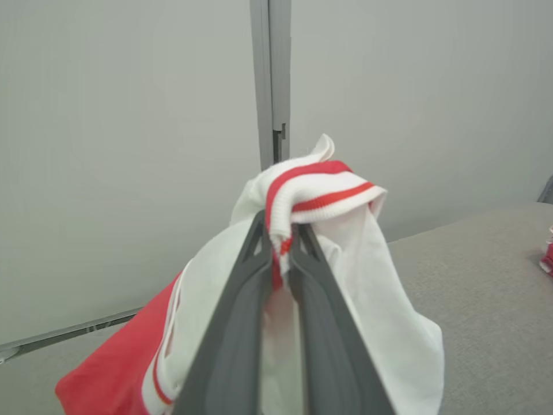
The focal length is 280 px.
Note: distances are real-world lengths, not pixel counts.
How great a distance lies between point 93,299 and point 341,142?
71.8 cm

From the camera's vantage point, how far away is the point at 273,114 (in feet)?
1.917

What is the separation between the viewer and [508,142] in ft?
2.663

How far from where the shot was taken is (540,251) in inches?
18.00

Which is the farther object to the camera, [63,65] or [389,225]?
[389,225]

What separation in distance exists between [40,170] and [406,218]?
36.20 inches

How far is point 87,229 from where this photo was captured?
2.005 ft

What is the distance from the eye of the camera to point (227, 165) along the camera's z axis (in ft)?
2.018

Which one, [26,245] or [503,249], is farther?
[26,245]

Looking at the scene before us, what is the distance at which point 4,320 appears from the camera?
2.244ft

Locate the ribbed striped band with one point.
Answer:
(323, 189)

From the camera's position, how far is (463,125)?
73.3 cm

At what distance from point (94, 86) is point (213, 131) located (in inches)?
8.23

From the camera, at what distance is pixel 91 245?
24.94 inches

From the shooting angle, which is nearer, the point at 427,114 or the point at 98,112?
the point at 98,112

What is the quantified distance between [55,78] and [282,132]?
1.327ft

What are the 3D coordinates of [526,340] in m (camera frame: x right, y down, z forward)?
(0.304, 0.162, 0.329)

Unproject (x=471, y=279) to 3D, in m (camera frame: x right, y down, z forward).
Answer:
(0.294, 0.108, 0.416)
